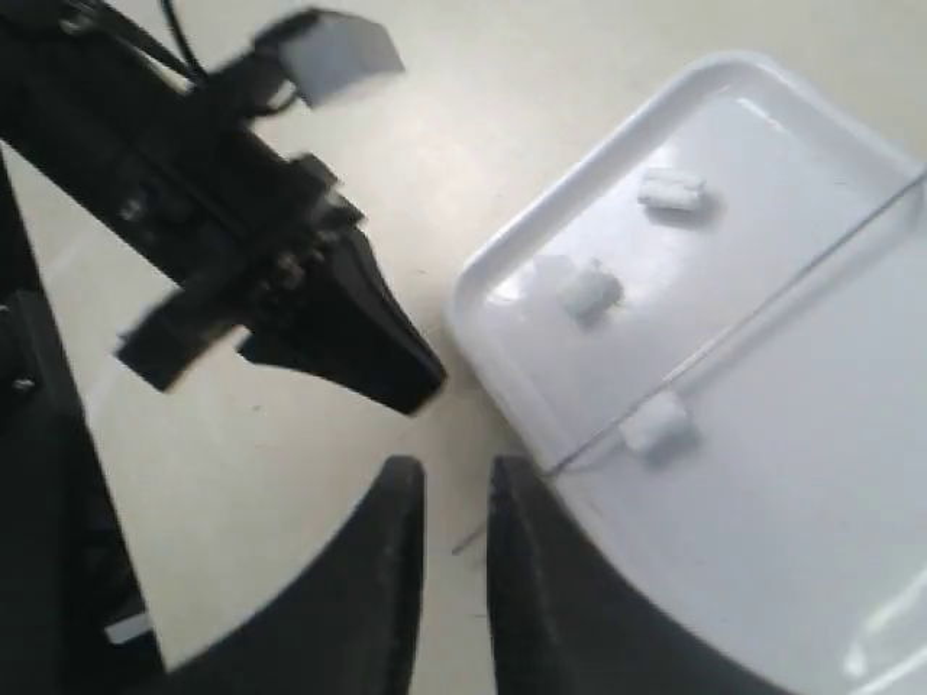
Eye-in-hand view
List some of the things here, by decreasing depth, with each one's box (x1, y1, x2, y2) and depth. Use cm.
1. small white block: [637, 180, 702, 211]; 33.1 cm
2. small white block: [620, 391, 694, 458]; 31.2 cm
3. white plastic tray: [449, 54, 927, 695]; 28.1 cm

